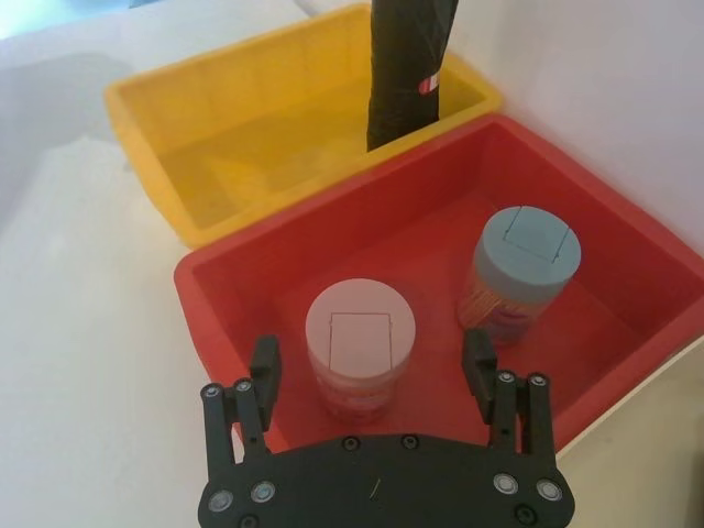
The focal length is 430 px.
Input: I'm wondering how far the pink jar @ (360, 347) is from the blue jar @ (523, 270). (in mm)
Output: 88
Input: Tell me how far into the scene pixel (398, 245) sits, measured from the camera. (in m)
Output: 0.314
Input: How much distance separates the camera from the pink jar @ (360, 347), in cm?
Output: 18.7
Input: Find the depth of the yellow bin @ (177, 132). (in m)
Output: 0.363
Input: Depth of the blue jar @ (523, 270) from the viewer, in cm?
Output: 20.8
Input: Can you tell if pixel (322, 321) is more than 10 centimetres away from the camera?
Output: yes
